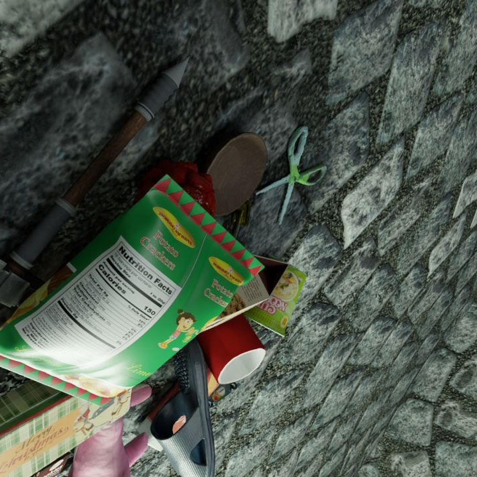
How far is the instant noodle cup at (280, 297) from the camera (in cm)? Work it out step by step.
Edge pixels: (294, 267), (262, 326)
Real span across the line of sight ≈ 10.9 cm
Span in the image = sqrt((294 - 262)^2 + (326 - 267)^2) = 67 px
Focal length ≈ 610 px
Depth = focal length * real span / span in the image = 610 * 10.9 / 67 = 99.2 cm
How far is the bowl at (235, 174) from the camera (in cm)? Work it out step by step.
Edge pixels: (236, 135), (235, 210)
Real span across the line of sight ≈ 9.6 cm
Span in the image = sqrt((236 - 235)^2 + (210 - 135)^2) = 75 px
Depth = focal length * real span / span in the image = 610 * 9.6 / 75 = 78.1 cm
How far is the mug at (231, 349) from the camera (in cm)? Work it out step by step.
Edge pixels: (206, 364), (259, 339)
Real span across the line of sight ≈ 9.0 cm
Span in the image = sqrt((259 - 206)^2 + (364 - 339)^2) = 59 px
Depth = focal length * real span / span in the image = 610 * 9.0 / 59 = 93.1 cm
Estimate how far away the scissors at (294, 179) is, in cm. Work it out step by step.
Edge pixels: (304, 126), (278, 224)
Real span across the line of sight ≈ 15.4 cm
Span in the image = sqrt((304 - 278)^2 + (224 - 126)^2) = 101 px
Depth = focal length * real span / span in the image = 610 * 15.4 / 101 = 93.0 cm
